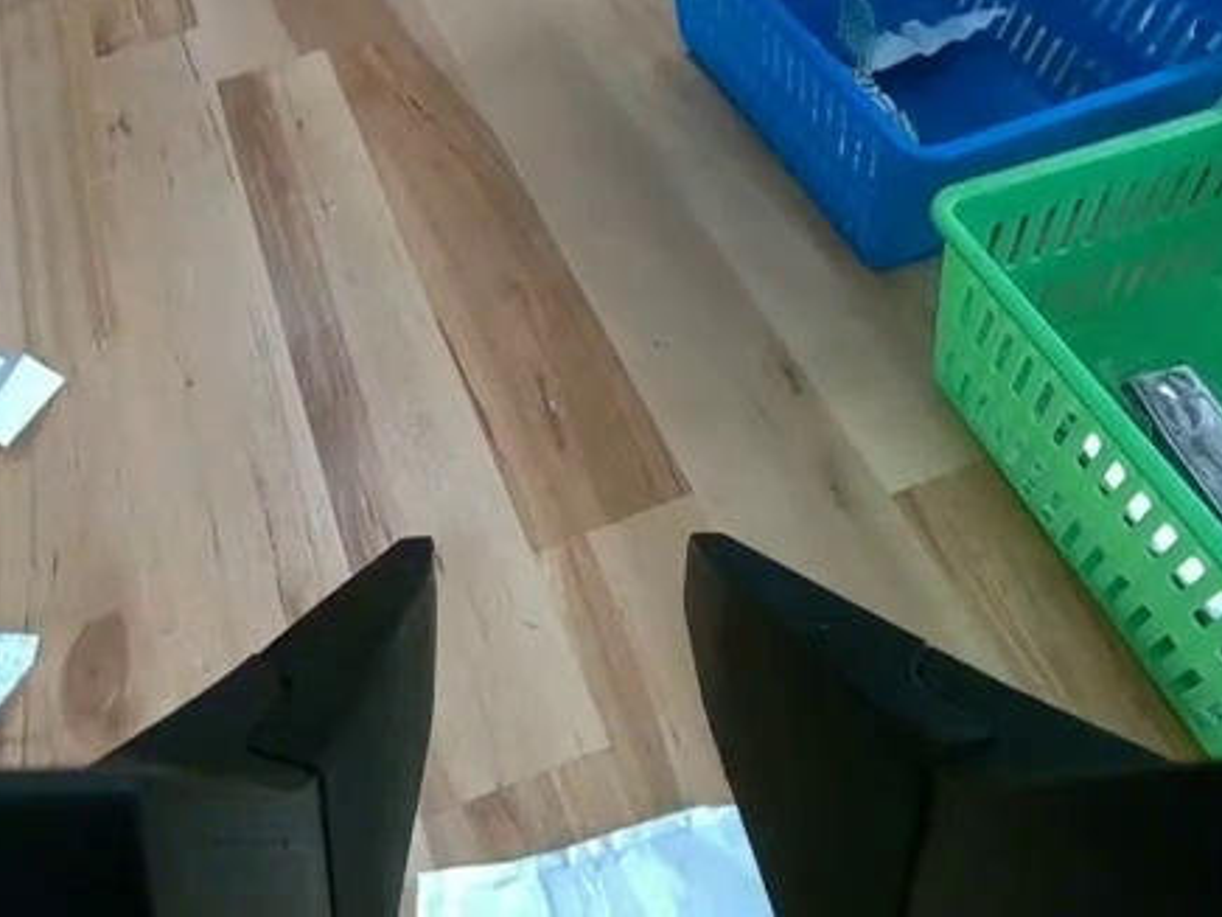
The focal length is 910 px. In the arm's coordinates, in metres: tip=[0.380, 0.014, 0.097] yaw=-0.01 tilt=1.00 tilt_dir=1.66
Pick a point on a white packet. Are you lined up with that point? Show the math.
White packet: pixel (601, 870)
Spot straight below the gripper: (614, 792)
Error right in the image ≈ -0.004 m
Error up in the image ≈ -0.015 m
Image right, in the arm's axes = (cos(yaw), sin(yaw)) = (cos(-0.01), sin(-0.01)) = (1.000, -0.010)
Image up, in the arm's axes = (-sin(yaw), cos(yaw)) = (0.010, 1.000)
Move = error right × image right + error up × image up = -0.004 × (1.000, -0.010) + (-0.015) × (0.010, 1.000) = (-0.004, -0.015) m
Target = tip + move = (0.380, 0.014) + (-0.004, -0.015) = (0.376, -0.001) m
Distance to move = √((-0.004)² + (-0.015)²) = 0.016 m
Lined up (within 0.02 m)? 0.016 < 0.02, so yes
